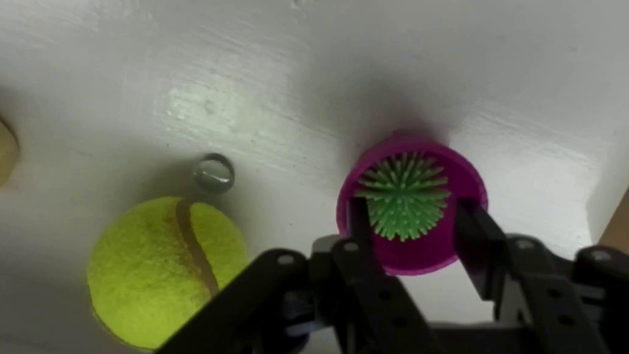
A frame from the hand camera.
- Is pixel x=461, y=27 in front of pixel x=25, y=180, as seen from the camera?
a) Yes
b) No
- a
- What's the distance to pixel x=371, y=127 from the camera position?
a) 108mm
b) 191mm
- b
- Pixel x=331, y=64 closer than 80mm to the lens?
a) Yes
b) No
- b
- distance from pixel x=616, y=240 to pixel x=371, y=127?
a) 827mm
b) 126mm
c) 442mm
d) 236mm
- b
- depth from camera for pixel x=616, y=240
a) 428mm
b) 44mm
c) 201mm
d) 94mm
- c
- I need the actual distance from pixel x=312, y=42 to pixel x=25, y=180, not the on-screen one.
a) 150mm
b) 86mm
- a
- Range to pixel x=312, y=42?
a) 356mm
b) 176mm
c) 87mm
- b
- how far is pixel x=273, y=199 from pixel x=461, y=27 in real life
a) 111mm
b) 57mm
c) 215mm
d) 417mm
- a
